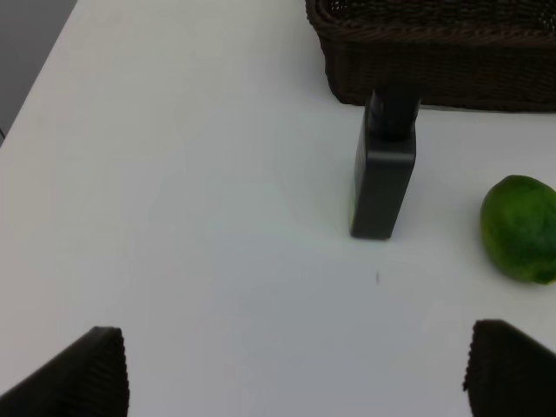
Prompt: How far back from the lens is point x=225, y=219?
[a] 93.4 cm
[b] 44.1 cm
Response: b

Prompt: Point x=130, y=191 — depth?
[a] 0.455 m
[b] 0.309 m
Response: a

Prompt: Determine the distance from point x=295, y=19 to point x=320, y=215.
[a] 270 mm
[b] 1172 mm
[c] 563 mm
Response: a

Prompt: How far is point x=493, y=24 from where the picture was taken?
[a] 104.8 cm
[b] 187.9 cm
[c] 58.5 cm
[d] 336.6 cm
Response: c

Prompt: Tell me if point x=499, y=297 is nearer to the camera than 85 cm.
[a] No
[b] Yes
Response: b

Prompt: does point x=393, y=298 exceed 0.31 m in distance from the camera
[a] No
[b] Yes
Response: b

